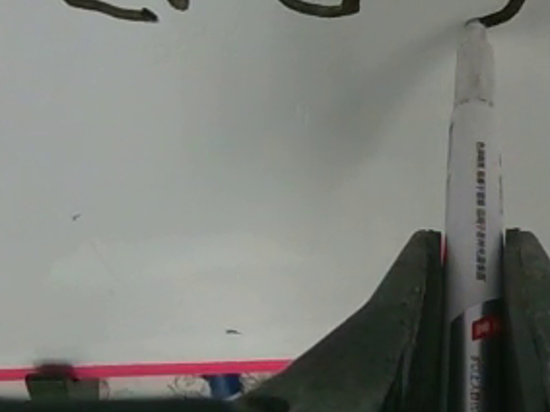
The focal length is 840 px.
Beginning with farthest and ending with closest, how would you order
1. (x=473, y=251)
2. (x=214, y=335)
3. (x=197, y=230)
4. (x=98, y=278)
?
(x=214, y=335) > (x=98, y=278) > (x=197, y=230) > (x=473, y=251)

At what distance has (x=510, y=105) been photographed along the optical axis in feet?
0.64

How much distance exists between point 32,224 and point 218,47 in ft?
0.30

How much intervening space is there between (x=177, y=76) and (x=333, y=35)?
0.04 metres

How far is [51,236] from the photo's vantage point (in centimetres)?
25.7

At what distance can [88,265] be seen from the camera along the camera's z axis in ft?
0.88

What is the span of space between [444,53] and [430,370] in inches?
4.04

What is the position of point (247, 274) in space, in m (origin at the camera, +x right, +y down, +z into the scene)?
(-0.007, 0.020, 0.264)

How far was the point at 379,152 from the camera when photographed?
0.21m

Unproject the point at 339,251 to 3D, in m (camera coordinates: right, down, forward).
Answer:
(0.019, 0.013, 0.250)

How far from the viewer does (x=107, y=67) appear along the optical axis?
0.20 metres

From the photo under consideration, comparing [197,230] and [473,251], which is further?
[197,230]

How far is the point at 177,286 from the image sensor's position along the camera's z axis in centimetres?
27.3

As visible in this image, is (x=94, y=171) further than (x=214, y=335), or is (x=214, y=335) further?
(x=214, y=335)

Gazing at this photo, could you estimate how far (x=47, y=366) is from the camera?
1.045 ft

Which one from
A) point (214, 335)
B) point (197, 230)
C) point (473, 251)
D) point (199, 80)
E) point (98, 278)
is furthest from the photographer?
point (214, 335)

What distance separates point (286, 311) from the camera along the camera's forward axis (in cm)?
27.8

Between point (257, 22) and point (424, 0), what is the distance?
0.04 metres

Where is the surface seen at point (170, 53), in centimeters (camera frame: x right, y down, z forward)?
(-2.2, -3.4, 19.5)

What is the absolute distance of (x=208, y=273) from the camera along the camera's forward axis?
0.868ft

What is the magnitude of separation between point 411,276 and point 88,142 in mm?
127

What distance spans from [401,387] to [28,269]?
207 millimetres

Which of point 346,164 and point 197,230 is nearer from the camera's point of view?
point 346,164
